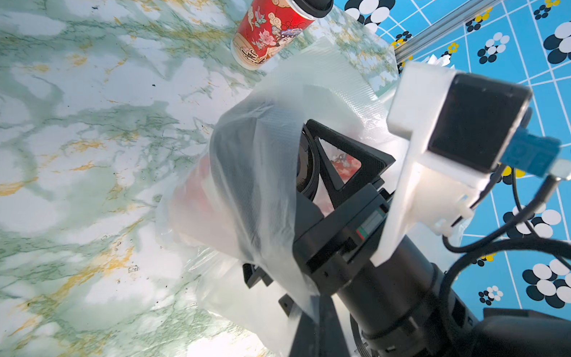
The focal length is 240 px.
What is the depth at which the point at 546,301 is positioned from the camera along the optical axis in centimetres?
53.9

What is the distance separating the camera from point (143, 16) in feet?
1.132

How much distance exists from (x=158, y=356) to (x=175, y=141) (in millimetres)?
236

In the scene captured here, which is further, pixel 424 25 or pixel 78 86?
pixel 424 25

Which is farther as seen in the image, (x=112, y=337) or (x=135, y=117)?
(x=135, y=117)

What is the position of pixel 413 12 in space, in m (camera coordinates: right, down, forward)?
(0.392, -0.473, 0.684)

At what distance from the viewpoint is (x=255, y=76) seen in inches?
17.17

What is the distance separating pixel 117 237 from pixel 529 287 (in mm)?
887

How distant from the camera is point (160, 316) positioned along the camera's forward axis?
297mm

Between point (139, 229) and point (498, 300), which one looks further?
point (498, 300)

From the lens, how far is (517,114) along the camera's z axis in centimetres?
7.3

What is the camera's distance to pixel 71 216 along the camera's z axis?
27.1 centimetres

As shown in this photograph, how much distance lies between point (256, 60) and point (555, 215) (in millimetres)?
769

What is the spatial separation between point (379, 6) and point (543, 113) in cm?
51.0

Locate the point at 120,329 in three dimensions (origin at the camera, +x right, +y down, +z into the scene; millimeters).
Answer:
(-167, 145, 276)

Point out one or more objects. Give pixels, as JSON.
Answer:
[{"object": "black-lidded cup", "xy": [306, 170]}]

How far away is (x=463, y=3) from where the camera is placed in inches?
26.04

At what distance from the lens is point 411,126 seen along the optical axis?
9.7 centimetres
